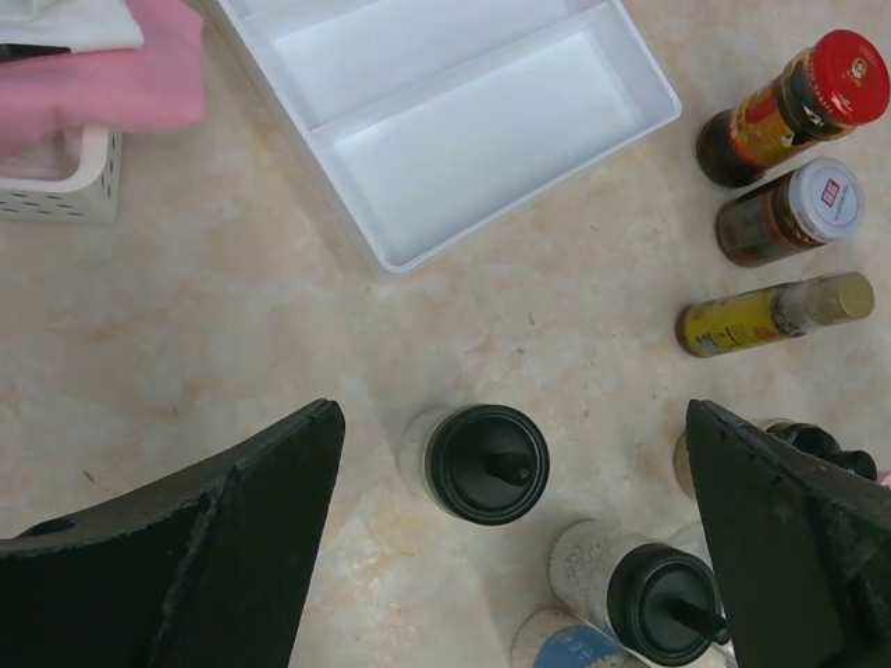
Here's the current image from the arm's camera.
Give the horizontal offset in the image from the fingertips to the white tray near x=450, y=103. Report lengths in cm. left 4.6 cm
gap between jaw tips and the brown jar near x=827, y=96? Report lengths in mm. 365 mm
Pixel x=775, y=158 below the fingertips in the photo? no
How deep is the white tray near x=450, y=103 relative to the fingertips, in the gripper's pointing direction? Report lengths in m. 0.334 m
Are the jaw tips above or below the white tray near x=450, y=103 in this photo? below
